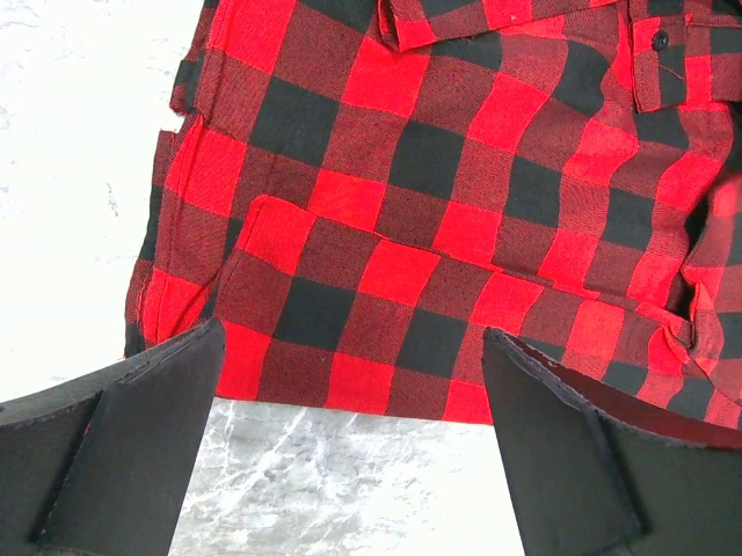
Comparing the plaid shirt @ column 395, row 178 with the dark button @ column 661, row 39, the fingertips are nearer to the plaid shirt.
